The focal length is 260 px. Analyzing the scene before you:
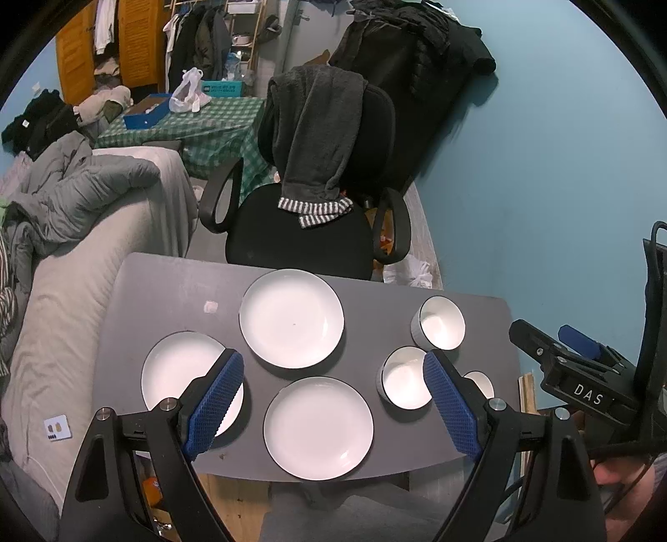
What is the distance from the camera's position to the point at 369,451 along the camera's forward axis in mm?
348

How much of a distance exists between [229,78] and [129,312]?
5.842 ft

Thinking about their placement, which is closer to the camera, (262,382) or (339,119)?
(262,382)

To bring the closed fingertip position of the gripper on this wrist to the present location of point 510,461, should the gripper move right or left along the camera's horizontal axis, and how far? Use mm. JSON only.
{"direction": "right", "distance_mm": 49}

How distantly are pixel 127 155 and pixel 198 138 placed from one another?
45.5 centimetres

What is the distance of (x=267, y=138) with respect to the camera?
2.174 ft

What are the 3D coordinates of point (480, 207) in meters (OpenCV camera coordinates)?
(0.469, -0.227, 0.679)

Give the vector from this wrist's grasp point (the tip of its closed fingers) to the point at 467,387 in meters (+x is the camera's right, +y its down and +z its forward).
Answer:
(0.050, 0.004, -0.053)

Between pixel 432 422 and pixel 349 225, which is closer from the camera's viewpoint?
pixel 432 422

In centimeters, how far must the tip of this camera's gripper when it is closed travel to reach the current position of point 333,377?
29.1

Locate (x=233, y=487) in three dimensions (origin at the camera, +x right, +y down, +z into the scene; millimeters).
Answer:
(-355, 757, 656)

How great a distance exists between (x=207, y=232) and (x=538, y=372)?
142.9 cm

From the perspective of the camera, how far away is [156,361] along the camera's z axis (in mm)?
311

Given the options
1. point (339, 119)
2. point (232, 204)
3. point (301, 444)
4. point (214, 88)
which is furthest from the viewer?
point (214, 88)

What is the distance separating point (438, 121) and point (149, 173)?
1.091 metres

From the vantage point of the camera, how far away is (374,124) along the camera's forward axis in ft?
2.099

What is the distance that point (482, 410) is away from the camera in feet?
0.215

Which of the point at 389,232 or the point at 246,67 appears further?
the point at 246,67

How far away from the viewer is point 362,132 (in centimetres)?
66.5

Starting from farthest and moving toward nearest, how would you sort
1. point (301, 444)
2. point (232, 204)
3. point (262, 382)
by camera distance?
point (232, 204), point (262, 382), point (301, 444)

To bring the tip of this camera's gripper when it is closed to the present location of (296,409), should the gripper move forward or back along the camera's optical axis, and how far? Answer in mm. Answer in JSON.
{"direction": "forward", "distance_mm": 211}

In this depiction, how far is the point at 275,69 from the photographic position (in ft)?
5.074

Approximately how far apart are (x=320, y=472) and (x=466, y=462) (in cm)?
56.0

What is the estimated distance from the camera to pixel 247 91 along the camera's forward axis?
4.774 feet

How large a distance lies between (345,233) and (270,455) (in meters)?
0.654

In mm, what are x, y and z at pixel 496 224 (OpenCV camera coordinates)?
(478, -160, 614)

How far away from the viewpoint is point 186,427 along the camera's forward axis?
0.200 feet
